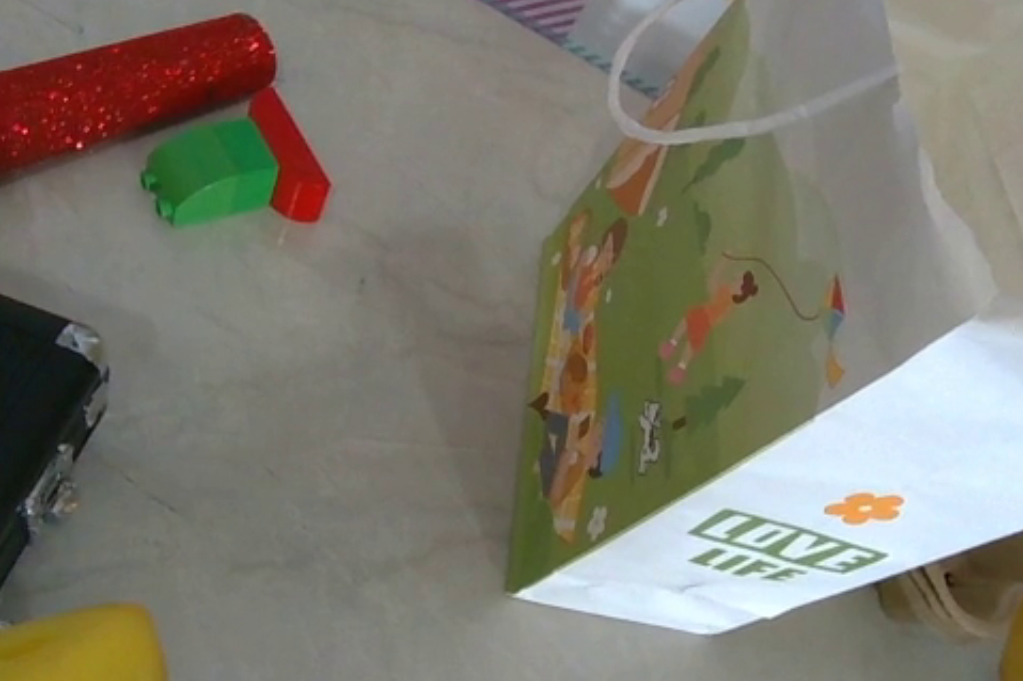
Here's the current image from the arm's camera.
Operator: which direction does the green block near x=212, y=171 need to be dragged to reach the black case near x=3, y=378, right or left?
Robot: left
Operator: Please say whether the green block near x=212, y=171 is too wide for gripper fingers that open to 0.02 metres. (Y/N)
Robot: Y
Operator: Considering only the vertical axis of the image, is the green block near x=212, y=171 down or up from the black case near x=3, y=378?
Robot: up
